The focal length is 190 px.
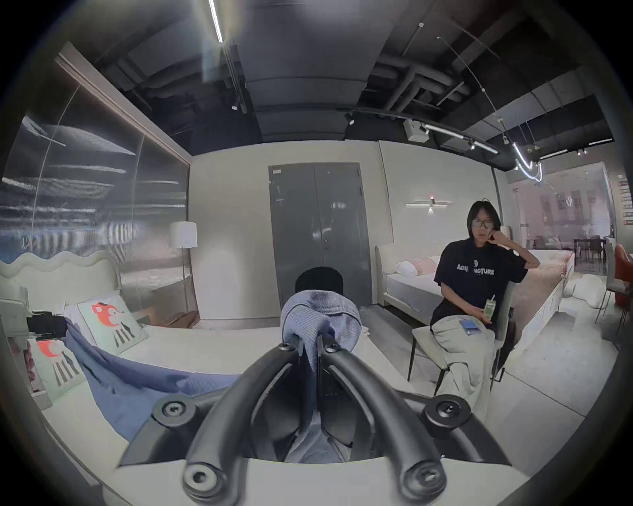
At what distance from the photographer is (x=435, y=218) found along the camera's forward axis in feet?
9.711

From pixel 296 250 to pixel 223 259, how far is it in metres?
1.141

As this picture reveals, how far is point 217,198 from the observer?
2.601 m

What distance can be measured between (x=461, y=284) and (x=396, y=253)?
1.885 metres

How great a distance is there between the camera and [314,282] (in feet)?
6.196

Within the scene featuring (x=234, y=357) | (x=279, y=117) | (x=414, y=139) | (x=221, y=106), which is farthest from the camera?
(x=414, y=139)

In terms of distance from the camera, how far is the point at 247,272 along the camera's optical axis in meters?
2.669

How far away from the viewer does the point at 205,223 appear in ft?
8.470

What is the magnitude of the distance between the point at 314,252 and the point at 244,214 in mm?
1202

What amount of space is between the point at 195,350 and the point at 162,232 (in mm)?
1889

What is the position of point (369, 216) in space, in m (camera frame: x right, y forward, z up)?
(0.843, 2.867, 0.598)

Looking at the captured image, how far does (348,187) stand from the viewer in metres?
2.822

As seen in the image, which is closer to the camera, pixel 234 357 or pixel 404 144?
pixel 234 357

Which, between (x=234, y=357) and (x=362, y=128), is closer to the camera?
(x=234, y=357)

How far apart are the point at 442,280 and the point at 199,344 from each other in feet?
4.951

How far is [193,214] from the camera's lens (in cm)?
255.6

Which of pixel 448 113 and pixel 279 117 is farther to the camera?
pixel 448 113

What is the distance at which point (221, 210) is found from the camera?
8.564 feet

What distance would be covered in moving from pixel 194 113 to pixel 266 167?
78.67 inches

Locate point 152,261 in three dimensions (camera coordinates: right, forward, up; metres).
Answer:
(-1.930, 1.650, -0.082)

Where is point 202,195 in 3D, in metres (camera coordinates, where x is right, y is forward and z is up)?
(-1.844, 2.571, 0.947)

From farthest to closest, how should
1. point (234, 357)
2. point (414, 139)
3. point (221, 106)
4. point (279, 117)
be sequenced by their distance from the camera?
point (414, 139), point (221, 106), point (279, 117), point (234, 357)

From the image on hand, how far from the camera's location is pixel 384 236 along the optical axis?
2898 mm
